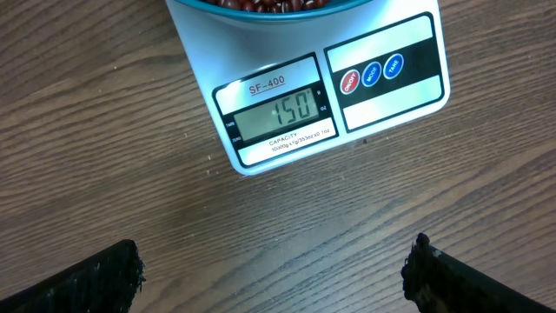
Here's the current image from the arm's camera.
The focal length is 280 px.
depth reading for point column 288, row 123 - 0.184 m
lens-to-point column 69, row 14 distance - 0.184 m
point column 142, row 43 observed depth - 0.189 m
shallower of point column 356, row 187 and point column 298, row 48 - Point column 298, row 48
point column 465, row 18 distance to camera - 0.190 m
